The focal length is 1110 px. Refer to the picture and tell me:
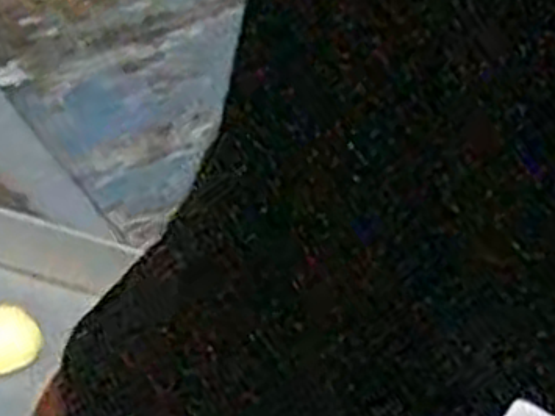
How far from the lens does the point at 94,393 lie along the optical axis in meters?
0.433

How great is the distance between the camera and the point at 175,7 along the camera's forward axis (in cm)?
159.9

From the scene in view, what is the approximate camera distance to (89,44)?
152.2 cm

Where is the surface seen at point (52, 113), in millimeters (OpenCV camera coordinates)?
(-312, -131, 1524)

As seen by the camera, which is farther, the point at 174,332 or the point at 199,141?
the point at 199,141

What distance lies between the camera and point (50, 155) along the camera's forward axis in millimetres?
1550

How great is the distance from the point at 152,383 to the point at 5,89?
1071 mm

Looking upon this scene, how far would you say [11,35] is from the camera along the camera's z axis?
4.675 feet

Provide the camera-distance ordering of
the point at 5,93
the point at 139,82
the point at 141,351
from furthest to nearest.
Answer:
the point at 139,82
the point at 5,93
the point at 141,351

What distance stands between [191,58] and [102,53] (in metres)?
0.168

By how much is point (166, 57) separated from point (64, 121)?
0.190 m

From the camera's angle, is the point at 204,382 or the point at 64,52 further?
the point at 64,52

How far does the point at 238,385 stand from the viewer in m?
0.473

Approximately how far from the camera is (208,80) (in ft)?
5.589

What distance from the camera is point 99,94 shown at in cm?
157.0

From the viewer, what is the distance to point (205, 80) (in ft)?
5.545

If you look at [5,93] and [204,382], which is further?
[5,93]

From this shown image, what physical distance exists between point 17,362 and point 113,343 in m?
0.416

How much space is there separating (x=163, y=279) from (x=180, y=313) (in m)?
0.018

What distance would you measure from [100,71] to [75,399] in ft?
3.847

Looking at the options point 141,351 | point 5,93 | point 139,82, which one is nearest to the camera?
point 141,351

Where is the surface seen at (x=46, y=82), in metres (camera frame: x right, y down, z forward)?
(-0.315, -0.172, 1.498)

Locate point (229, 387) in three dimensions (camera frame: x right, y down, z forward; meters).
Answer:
(-0.020, 0.075, 0.470)
